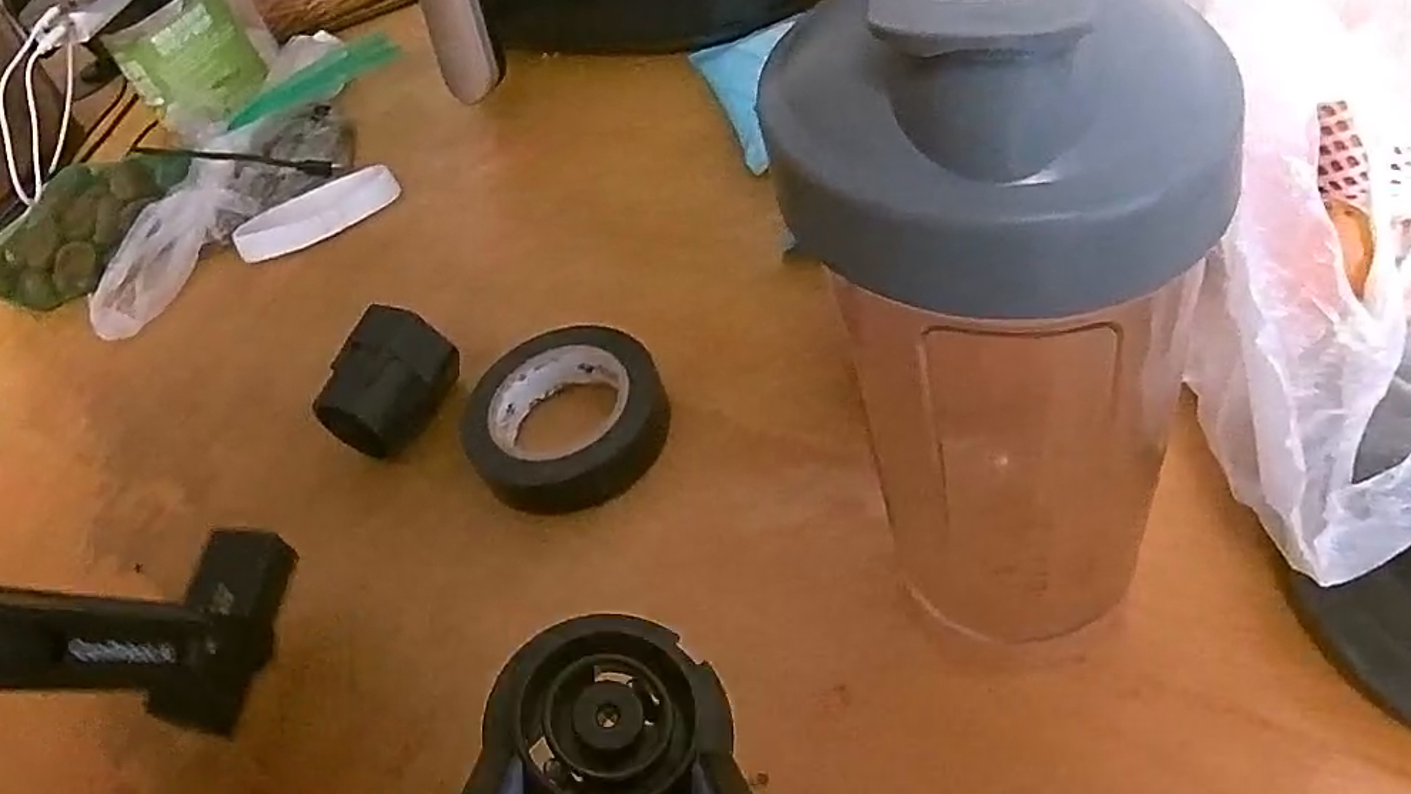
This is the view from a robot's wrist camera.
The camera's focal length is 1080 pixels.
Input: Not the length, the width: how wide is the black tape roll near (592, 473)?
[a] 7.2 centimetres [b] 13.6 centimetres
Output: a
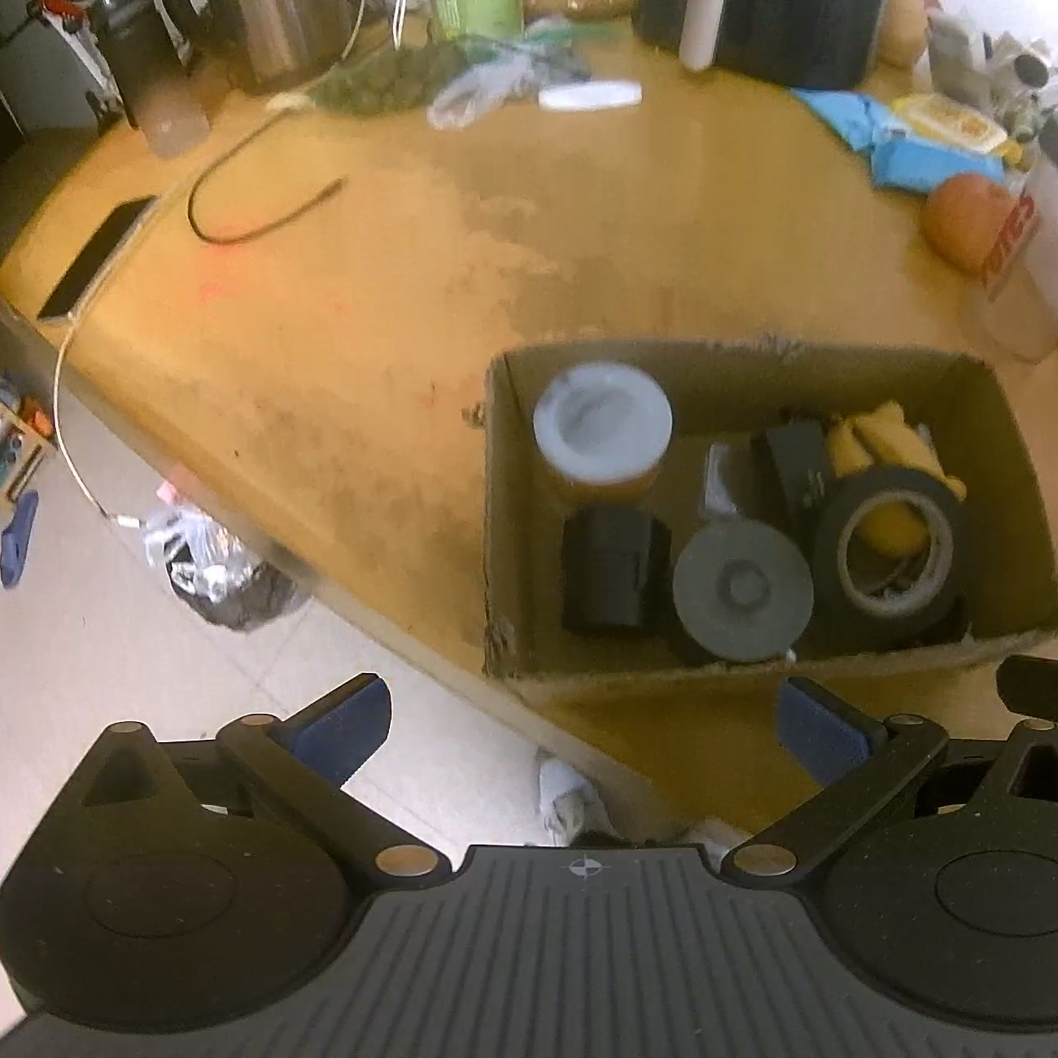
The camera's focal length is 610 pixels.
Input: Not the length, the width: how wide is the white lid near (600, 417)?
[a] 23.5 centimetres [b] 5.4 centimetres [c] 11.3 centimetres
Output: b
